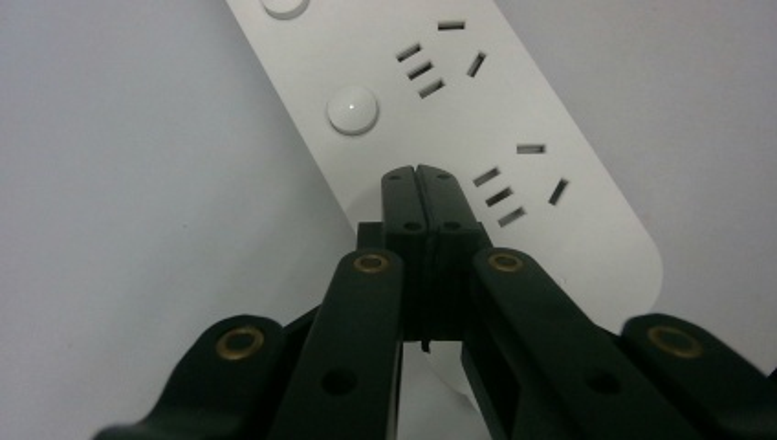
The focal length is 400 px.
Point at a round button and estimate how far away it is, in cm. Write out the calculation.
Pixel: (352, 109)
Edge pixels: (335, 128), (370, 93)
Span in the image = √((370 − 335)² + (128 − 93)²) = 49 px
True span ≈ 1.4 cm
Depth = focal length × true span / span in the image = 400 × 1.4 / 49 = 11.4 cm
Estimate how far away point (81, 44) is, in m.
0.16
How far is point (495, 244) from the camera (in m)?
0.11
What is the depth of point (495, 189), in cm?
10.8
